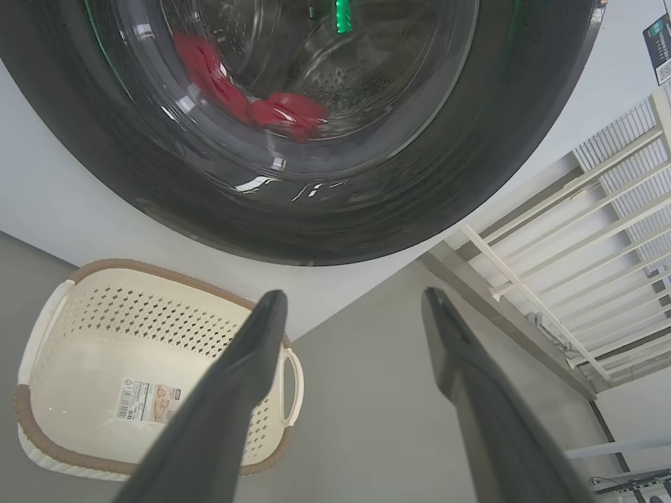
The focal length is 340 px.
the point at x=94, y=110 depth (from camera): 0.313 m
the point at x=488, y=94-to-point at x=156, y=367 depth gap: 0.210 m
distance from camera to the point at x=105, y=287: 0.427 m
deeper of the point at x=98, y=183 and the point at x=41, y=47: the point at x=98, y=183
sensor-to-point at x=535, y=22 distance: 0.254 m
